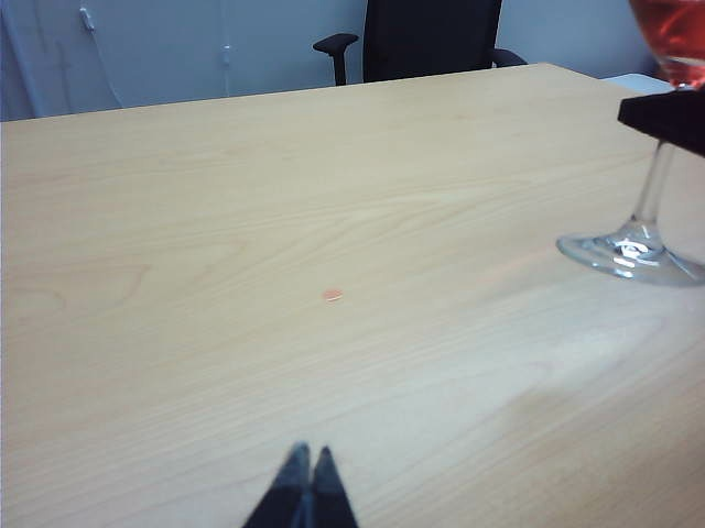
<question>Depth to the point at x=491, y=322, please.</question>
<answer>32.5cm.</answer>
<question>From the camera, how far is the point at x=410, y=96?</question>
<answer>72.9cm.</answer>
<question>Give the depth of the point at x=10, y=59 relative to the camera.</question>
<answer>147.7cm.</answer>
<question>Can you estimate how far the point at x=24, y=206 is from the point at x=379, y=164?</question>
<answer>32.5cm.</answer>
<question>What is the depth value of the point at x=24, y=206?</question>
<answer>42.6cm.</answer>
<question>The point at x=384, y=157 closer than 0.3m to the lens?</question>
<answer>Nope.</answer>
